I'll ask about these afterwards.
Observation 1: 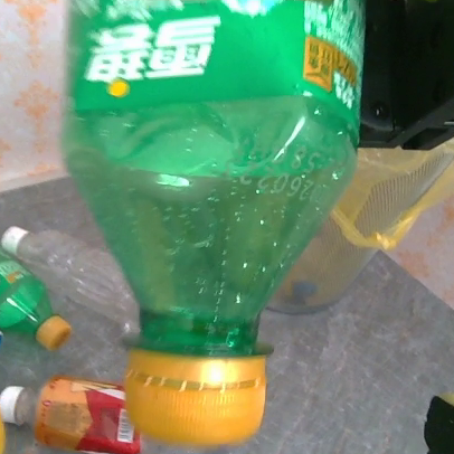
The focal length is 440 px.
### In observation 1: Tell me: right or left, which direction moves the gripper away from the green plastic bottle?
Right.

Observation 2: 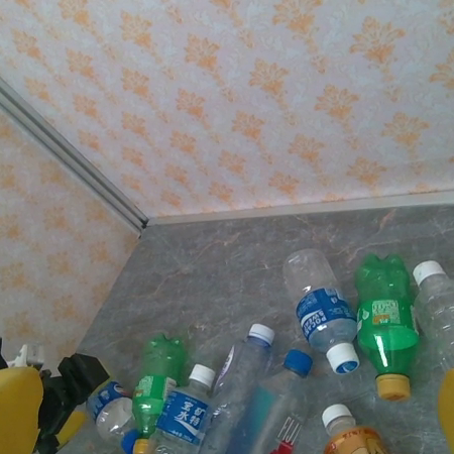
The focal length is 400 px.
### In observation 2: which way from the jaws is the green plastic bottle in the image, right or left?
Right.

